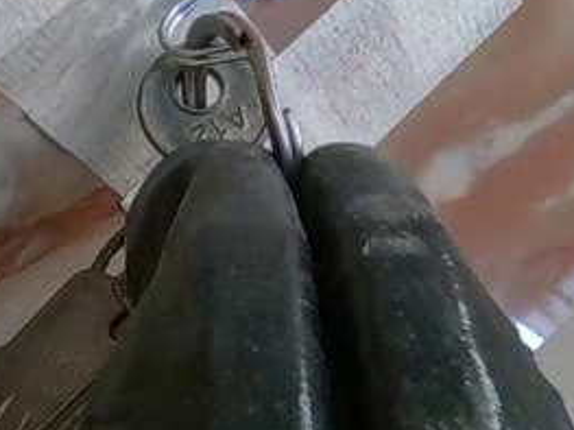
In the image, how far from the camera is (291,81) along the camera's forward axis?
14.9cm

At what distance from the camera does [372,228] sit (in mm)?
76

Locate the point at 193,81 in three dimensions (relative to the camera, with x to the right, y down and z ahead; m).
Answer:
(-0.015, -0.021, 0.132)

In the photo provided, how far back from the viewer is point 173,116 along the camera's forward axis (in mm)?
135

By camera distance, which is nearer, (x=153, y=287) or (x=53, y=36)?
(x=153, y=287)

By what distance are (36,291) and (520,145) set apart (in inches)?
4.97

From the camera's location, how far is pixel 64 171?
132mm

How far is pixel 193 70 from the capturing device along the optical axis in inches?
5.16

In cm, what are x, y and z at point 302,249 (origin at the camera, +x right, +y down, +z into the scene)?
(0.1, 0.3, 7.5)

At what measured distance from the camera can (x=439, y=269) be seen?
0.070 metres

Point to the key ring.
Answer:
(267, 84)

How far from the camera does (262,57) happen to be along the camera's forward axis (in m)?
0.129

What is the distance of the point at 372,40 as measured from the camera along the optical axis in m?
0.156

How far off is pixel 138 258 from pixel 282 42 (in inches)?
2.22

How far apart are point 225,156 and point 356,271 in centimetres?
3.4

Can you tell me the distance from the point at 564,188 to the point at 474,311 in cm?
18.9
